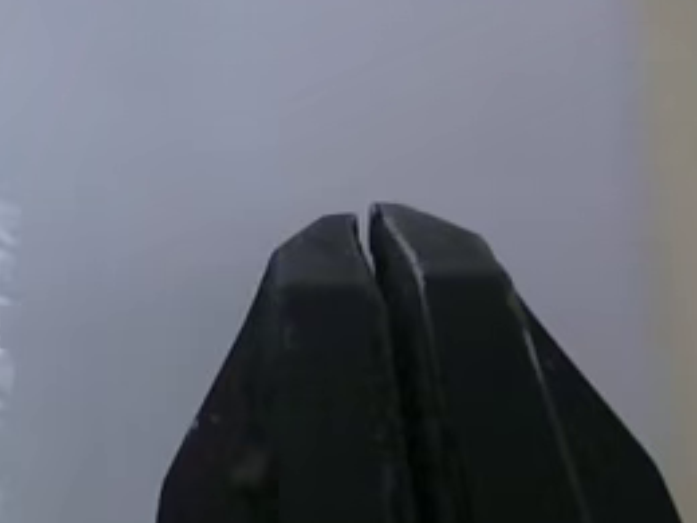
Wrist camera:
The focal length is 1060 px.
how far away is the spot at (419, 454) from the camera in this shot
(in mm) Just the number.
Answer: 67
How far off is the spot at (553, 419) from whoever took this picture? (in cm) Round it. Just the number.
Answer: 7
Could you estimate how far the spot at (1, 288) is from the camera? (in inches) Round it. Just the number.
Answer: 4
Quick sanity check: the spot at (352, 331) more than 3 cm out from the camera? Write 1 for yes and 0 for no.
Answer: 1
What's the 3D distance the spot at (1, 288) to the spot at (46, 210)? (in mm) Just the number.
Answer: 10
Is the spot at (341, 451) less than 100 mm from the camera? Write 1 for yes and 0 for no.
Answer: 1
